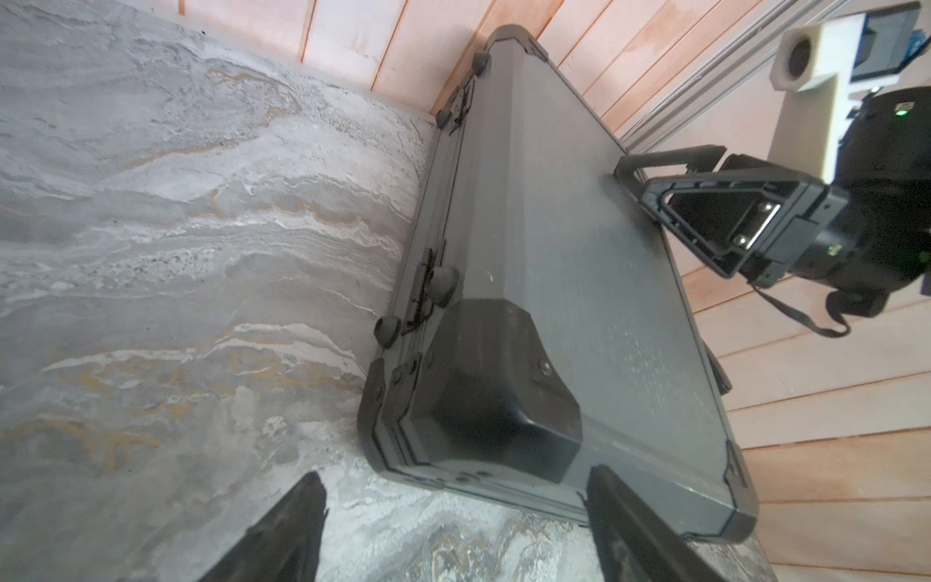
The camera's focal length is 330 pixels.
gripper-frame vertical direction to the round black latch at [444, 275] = up
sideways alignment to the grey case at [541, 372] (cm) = right 3
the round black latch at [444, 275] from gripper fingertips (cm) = 7
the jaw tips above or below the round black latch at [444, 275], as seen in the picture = below
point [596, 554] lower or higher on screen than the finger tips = lower
